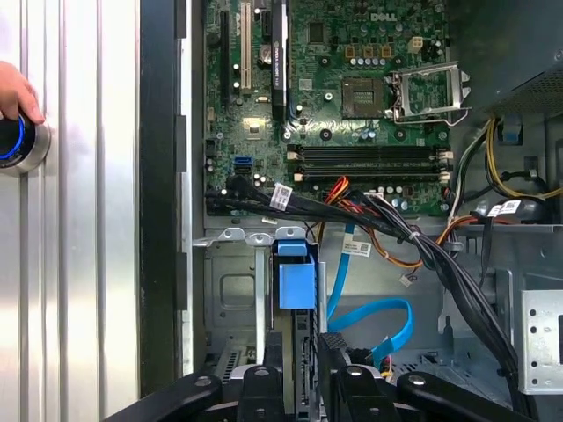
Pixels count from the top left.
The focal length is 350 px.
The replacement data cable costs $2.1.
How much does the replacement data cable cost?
It costs $2.1.
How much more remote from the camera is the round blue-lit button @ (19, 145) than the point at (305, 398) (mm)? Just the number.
129
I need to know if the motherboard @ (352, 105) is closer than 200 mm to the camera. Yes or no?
No
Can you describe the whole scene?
An open computer case with a green Dell motherboard, an empty processor socket and black, blue and multicoloured cables fills much of the view. A black gripper reaches in from the bottom near a blue part. On the left, a hand touches a round device with a glowing blue ring, on a ridged silver metal surface.
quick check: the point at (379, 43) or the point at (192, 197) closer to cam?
point at (192, 197)
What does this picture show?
It shows the inside of an open Dell desktop computer, with a green motherboard and bundled cables, and a black gripper at the bottom edge.
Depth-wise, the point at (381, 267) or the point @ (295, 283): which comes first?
point @ (295, 283)
